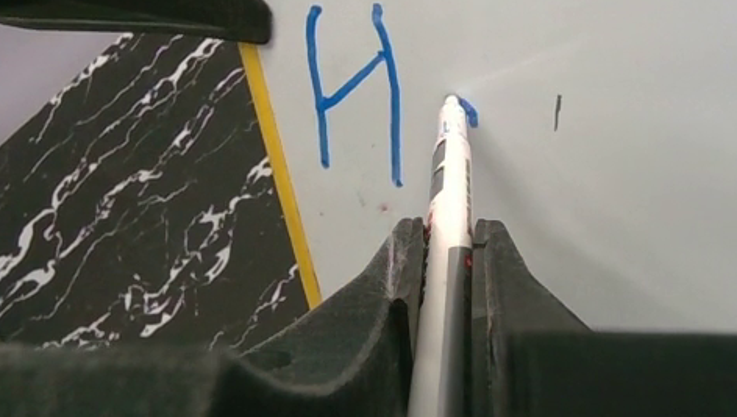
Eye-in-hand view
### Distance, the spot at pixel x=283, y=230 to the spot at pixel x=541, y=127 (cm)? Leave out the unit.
30.2

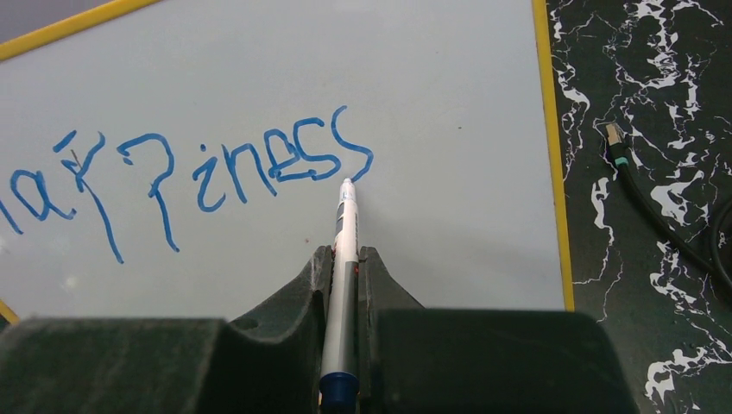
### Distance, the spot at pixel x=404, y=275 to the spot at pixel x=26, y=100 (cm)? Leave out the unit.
21.7

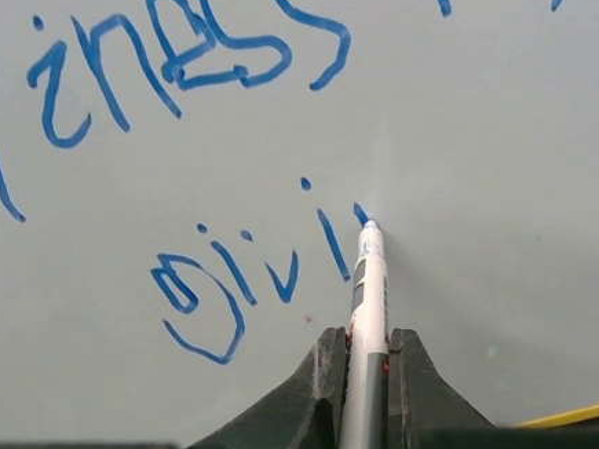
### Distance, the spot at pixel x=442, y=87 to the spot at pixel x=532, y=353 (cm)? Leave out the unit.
10.7

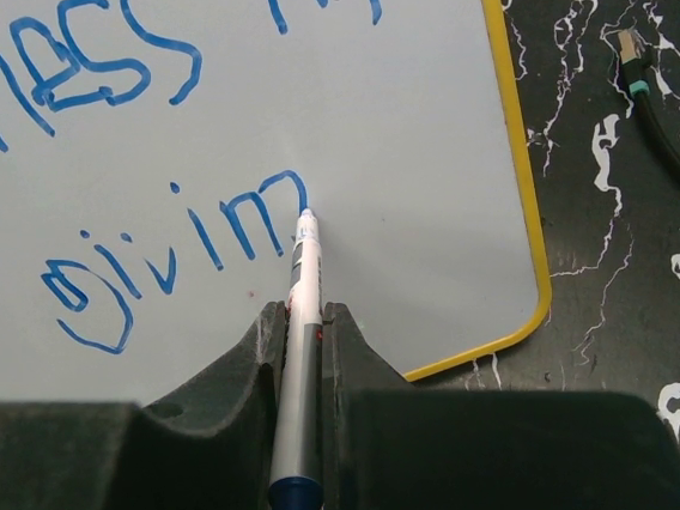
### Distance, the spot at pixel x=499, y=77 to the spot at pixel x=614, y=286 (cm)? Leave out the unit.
14.9

